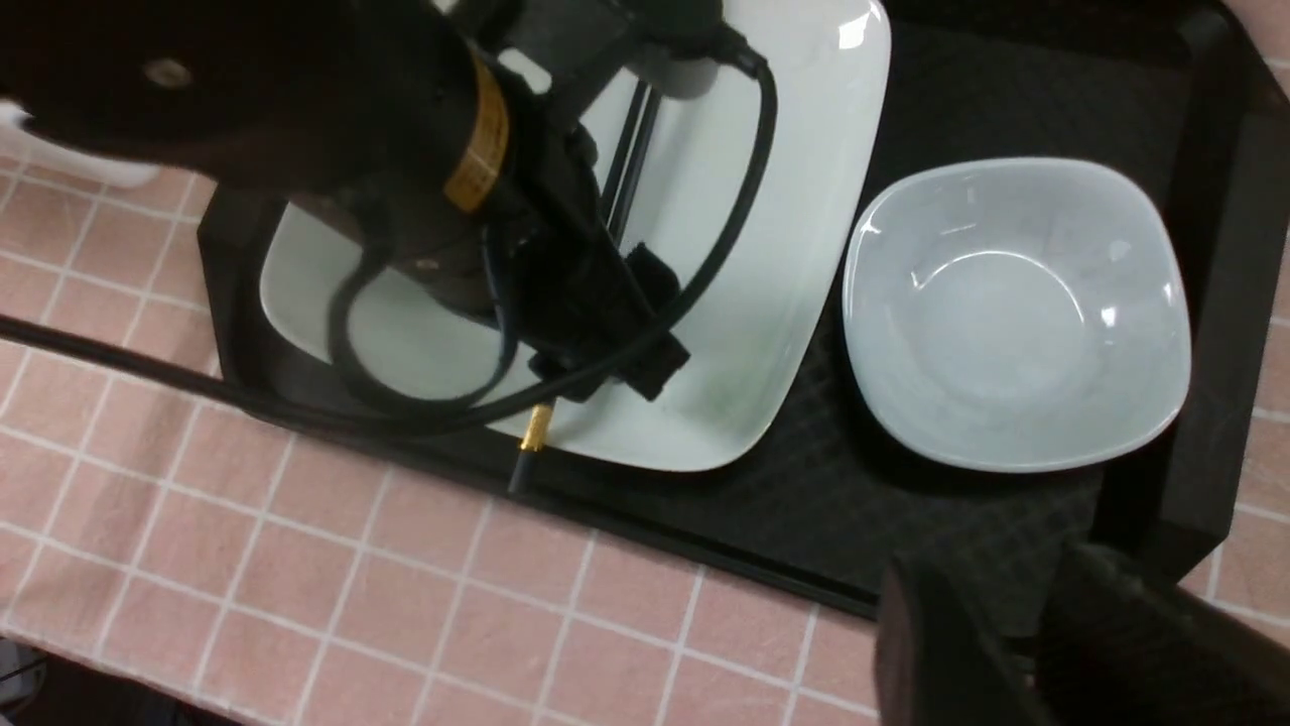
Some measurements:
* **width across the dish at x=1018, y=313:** 13.1 cm
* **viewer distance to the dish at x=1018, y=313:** 39.1 cm
